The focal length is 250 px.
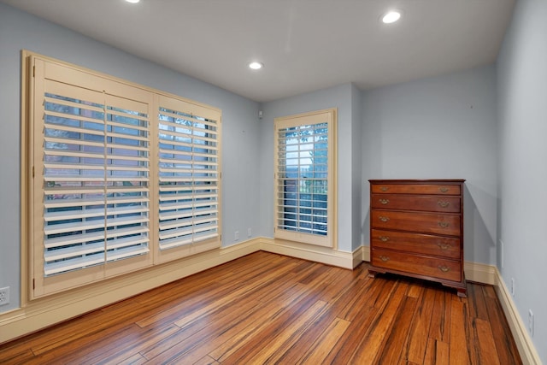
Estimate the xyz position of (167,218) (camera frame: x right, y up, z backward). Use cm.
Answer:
(-119, -40, -283)

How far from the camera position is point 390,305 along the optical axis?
7.88ft

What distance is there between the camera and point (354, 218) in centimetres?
346

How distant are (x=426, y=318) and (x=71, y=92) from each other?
3.61 metres

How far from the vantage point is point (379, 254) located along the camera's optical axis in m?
3.04

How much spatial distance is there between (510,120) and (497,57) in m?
1.04

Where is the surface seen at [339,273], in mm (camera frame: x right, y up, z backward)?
(841, -1161, -3213)

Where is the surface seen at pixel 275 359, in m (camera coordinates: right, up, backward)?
(0.01, -1.17, -1.68)

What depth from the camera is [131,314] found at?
2.23m

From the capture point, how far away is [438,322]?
2102mm

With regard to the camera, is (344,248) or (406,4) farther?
(344,248)

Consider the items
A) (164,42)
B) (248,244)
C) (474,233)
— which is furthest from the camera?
(248,244)

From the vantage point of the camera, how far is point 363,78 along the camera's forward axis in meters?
3.23

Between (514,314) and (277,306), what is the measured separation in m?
1.83

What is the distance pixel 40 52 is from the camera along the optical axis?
6.64ft

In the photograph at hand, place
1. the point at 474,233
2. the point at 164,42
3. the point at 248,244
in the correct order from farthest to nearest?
the point at 248,244 > the point at 474,233 > the point at 164,42

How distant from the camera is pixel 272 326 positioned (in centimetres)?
205

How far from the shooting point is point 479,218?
2916mm

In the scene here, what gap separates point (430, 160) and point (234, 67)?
8.76 feet

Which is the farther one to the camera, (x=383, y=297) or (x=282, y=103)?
(x=282, y=103)

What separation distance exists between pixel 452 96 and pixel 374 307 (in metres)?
2.61

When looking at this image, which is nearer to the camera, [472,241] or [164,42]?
[164,42]

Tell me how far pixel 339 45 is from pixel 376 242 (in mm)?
2223
